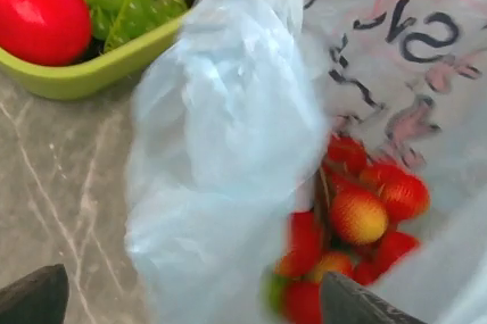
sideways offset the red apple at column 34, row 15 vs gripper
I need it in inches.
left by 4.8in
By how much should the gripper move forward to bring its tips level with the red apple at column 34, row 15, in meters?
approx. 0.251m
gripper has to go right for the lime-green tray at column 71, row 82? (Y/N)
N
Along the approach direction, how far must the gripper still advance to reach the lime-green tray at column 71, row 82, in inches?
approx. 9.6in
